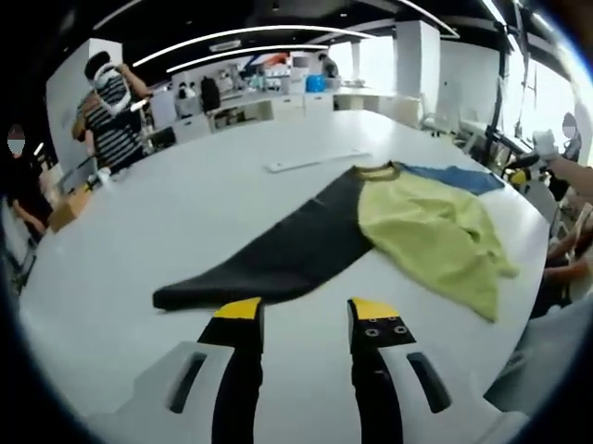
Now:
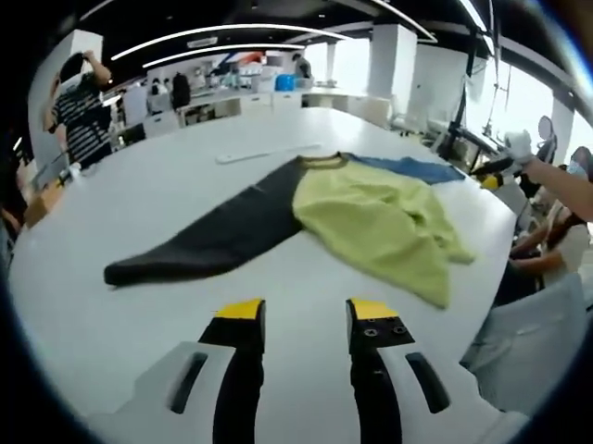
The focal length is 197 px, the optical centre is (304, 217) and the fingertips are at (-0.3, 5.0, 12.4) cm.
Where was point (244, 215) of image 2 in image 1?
[308, 232]
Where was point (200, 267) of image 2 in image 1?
[265, 292]
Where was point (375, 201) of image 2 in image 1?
[435, 217]
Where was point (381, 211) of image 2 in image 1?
[441, 228]
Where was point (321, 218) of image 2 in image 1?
[390, 237]
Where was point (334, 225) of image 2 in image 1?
[401, 243]
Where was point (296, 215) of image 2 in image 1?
[364, 233]
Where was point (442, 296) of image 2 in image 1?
[492, 311]
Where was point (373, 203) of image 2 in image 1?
[434, 219]
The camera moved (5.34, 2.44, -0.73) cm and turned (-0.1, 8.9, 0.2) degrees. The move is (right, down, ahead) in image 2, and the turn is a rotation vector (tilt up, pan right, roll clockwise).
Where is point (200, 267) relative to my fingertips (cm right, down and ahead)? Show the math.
Match in image 1: (265, 292)
Lens distortion: too large to triangulate
Depth by eye ≈ 21.1 cm
Right of the camera ≈ -12.6 cm
Down from the camera ≈ 6.1 cm
From the fingertips = (right, down, depth) - fingertips = (-12.6, 6.1, 21.1) - (-0.3, 5.0, 12.4) = (-12.3, 1.1, 8.7) cm
Between the fingers? no
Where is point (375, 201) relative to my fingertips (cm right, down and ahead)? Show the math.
Match in image 1: (435, 217)
Lens distortion: too large to triangulate
Depth by eye ≈ 29.9 cm
Right of the camera ≈ 11.4 cm
Down from the camera ≈ -2.7 cm
From the fingertips = (right, down, depth) - fingertips = (11.4, -2.7, 29.9) - (-0.3, 5.0, 12.4) = (11.7, -7.7, 17.5) cm
Between the fingers? no
